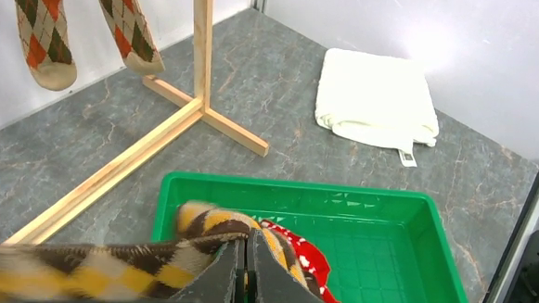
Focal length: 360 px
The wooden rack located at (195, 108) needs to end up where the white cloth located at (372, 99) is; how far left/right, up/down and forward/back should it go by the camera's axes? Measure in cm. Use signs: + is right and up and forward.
+31.1, +3.3, +6.6
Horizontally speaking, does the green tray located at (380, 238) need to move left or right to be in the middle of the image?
left
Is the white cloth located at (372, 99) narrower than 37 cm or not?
yes
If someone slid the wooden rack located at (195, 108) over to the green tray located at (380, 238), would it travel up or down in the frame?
down
